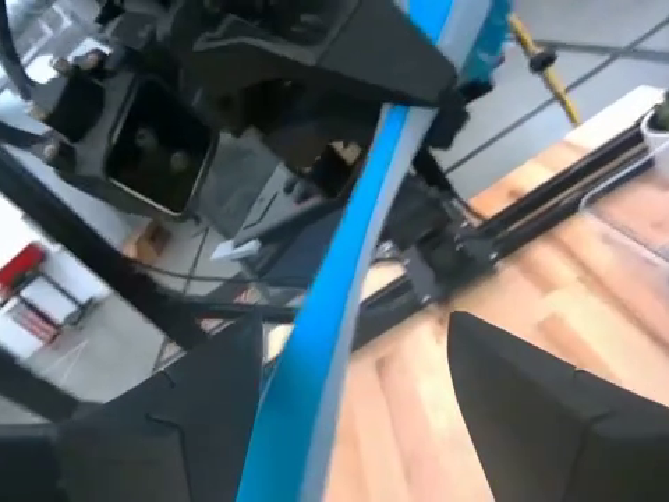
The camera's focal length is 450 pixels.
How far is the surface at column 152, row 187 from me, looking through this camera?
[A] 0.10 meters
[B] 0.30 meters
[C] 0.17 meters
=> C
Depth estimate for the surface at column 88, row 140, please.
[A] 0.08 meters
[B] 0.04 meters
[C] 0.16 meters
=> C
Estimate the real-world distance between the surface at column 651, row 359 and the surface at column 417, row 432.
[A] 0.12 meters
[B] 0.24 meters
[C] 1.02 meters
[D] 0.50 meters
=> B
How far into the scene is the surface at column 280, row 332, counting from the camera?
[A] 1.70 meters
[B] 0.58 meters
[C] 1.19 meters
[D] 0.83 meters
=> D
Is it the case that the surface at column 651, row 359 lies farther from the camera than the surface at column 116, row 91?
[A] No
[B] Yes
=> B
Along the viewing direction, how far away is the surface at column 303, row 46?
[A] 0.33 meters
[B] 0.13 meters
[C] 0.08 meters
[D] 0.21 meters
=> B
